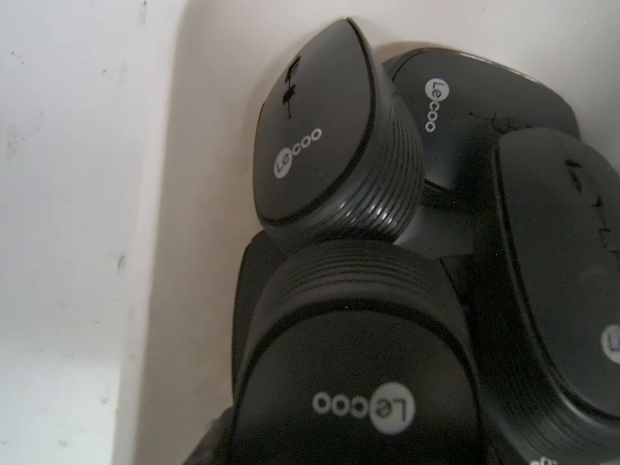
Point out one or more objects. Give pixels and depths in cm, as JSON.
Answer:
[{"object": "black mouse", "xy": [356, 351], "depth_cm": 7.1}]

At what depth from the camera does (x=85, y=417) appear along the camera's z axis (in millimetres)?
156

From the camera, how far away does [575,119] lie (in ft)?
0.43

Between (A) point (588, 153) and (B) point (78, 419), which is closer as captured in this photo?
(A) point (588, 153)

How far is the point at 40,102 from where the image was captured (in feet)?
0.59

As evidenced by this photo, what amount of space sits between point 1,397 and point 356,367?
0.554 ft

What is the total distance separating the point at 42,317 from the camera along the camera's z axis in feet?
0.54

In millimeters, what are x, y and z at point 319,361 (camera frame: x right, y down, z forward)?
(2, 25, 73)

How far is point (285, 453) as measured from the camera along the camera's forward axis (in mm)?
72

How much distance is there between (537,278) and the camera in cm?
8.7

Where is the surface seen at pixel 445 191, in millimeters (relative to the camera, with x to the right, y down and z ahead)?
(53, -15, 127)

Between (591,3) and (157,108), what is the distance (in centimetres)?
14.5

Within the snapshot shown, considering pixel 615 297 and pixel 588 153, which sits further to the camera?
pixel 588 153

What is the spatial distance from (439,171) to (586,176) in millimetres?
46

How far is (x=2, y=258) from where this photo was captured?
171mm

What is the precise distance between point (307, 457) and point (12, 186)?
0.18 meters

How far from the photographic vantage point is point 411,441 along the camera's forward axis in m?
0.07
